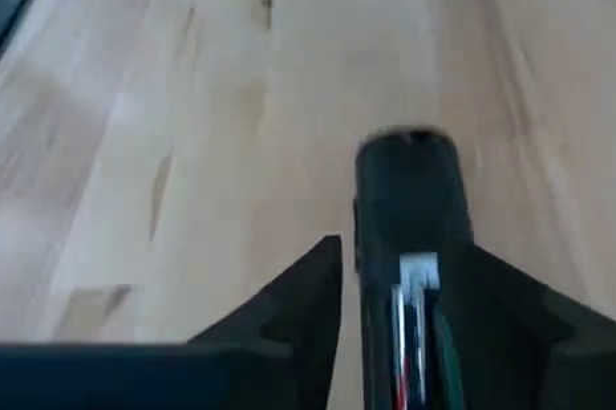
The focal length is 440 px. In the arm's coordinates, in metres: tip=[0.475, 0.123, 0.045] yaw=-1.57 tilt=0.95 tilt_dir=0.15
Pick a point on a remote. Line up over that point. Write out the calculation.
Remote: pixel (412, 231)
Going straight down, the gripper lands at: (408, 291)
Gap right in the image ≈ 0.003 m
Gap up in the image ≈ 0.020 m
Image right, in the arm's axes = (cos(yaw), sin(yaw)) = (cos(-1.57), sin(-1.57)) = (0.001, -1.000)
Image up, in the arm's axes = (-sin(yaw), cos(yaw)) = (1.000, 0.001)
Move = gap right × image right + gap up × image up = 0.003 × (0.001, -1.000) + 0.020 × (1.000, 0.001) = (0.020, -0.003) m
Target = tip + move = (0.475, 0.123) + (0.020, -0.003) = (0.495, 0.120) m
Distance to move = √(0.020² + (-0.003)²) = 0.02022 m
Lined up already (within 0.02 m)? 0.02022 ≥ 0.02, so no
